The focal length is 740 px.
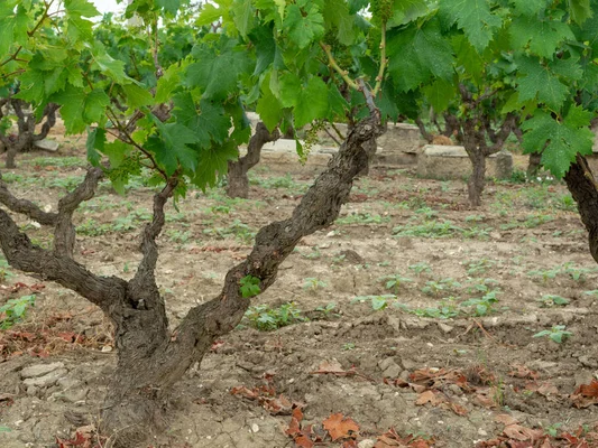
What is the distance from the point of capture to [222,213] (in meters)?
8.88

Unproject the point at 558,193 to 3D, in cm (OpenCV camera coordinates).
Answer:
(394, -47, 1126)

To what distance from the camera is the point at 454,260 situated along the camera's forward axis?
6633 millimetres

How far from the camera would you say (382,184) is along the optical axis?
12.4 metres

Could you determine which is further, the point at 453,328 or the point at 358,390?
the point at 453,328

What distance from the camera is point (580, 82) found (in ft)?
8.31

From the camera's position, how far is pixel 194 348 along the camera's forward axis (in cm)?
315

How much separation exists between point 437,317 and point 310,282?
118 cm

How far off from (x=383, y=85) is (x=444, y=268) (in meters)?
3.99

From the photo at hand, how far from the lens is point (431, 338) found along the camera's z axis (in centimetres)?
449

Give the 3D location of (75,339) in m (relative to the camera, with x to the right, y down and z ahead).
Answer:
(-1.29, 0.67, 4.31)

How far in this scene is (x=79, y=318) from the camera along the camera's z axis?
4.73 metres

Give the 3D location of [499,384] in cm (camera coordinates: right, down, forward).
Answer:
(97, 78, 357)

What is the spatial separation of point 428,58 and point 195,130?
3.23ft

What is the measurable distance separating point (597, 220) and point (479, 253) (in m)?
3.77

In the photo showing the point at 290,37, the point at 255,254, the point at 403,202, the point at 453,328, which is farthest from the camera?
the point at 403,202

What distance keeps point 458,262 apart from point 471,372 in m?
2.85

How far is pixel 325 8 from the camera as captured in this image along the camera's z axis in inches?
90.4

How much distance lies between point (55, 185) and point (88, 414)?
8001 millimetres

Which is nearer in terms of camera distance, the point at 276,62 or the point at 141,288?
the point at 276,62

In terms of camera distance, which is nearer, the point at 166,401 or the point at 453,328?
the point at 166,401

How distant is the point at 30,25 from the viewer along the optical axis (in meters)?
2.61

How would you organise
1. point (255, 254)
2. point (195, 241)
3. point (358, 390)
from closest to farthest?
point (255, 254)
point (358, 390)
point (195, 241)
